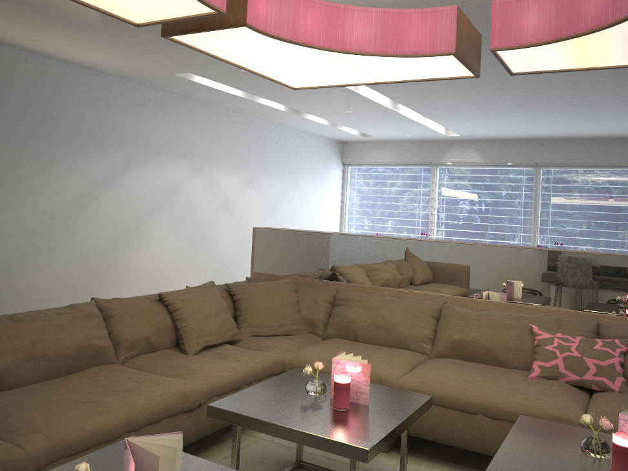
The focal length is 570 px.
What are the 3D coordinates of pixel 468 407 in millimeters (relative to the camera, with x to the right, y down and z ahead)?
(683, 758, 2606)

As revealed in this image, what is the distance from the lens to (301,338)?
3.44 meters

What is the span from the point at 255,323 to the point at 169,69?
11.0ft

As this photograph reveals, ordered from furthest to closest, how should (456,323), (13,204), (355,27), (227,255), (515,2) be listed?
(227,255)
(13,204)
(456,323)
(355,27)
(515,2)

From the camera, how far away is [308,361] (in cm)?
303

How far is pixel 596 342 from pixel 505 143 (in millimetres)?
7298

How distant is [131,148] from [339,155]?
5223 millimetres

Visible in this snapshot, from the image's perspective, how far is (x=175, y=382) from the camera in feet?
8.15

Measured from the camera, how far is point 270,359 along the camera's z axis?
302cm

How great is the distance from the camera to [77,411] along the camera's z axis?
2.10 m

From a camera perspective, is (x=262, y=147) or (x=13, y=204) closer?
(x=13, y=204)

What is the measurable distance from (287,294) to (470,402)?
4.43ft

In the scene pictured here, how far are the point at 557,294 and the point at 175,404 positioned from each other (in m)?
2.11

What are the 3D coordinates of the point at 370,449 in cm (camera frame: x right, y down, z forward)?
(18, 68, 188)

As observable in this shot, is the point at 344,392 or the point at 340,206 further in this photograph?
the point at 340,206

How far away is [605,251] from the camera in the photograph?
29.6 ft

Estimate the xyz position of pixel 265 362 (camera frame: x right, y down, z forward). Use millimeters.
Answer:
(-250, 647, 2981)

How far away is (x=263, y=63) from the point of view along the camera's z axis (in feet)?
9.53

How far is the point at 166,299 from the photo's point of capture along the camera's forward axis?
119 inches

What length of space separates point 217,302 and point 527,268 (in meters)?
1.77

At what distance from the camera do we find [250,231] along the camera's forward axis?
857 centimetres

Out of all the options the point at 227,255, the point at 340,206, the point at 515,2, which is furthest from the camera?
the point at 340,206

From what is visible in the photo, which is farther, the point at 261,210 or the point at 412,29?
the point at 261,210
